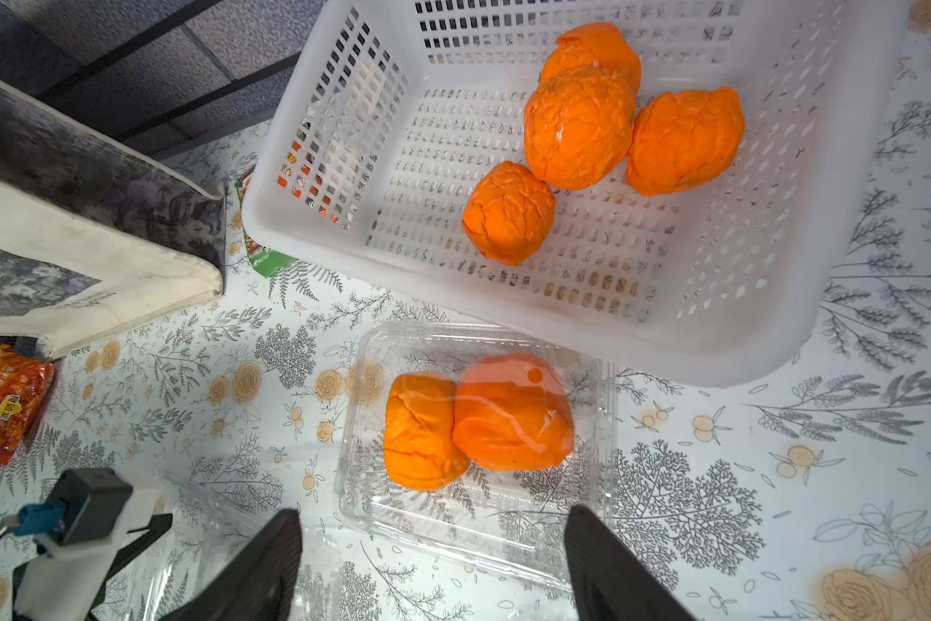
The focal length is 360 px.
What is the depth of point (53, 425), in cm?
49.3
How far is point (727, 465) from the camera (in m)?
0.219
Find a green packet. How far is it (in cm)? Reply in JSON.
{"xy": [265, 261], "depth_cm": 40.3}
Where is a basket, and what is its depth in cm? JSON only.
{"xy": [677, 285], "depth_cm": 24.5}
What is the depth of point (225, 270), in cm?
43.5
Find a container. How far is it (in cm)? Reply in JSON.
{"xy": [492, 521], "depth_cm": 26.0}
